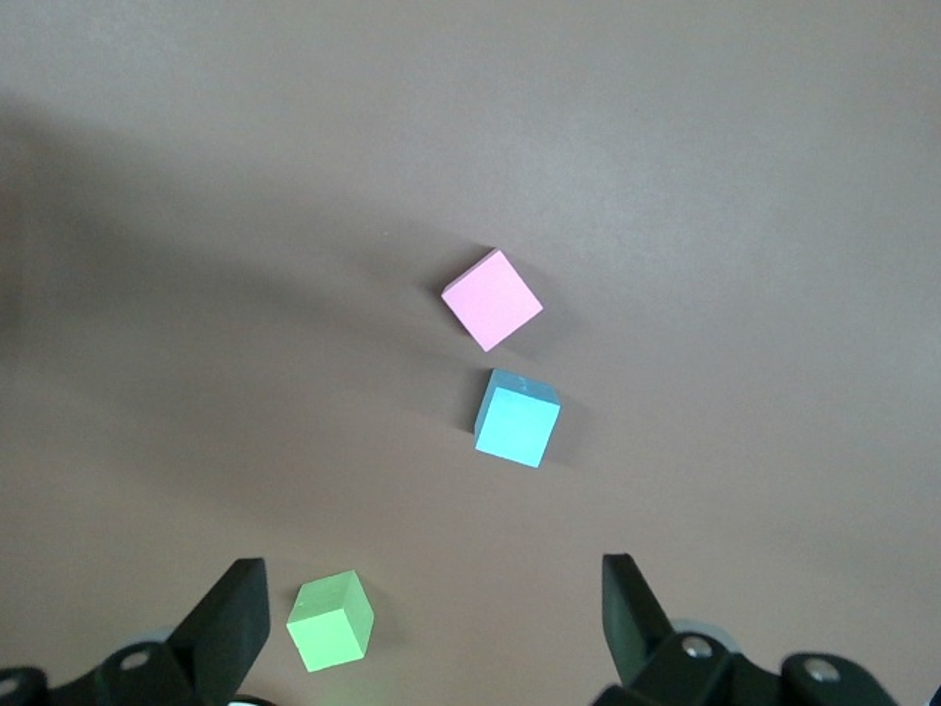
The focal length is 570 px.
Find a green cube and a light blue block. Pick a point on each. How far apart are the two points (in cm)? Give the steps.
Green cube: pixel (331, 617), depth ≈ 54.2 cm
Light blue block: pixel (521, 408), depth ≈ 48.6 cm
Gap across the image ≈ 27.1 cm
Depth gap = 54.2 − 48.6 = 5.6 cm
Total distance = √(gap across the image² + depth gap²) = √(27.1² + 5.6²) = 27.7 cm
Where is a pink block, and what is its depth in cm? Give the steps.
Position in the image: (491, 300)
Edge pixels: (468, 270), (514, 330)
Size in pixels = √((514 − 468)² + (330 − 270)²) = 76 px
Physical size ≈ 6.0 cm
Distance = focal length × physical size ÷ size in pixels = 570 × 6.0 ÷ 76 = 45.0 cm
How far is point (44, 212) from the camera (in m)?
0.506
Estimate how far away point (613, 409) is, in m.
0.547
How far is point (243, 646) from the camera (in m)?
0.133
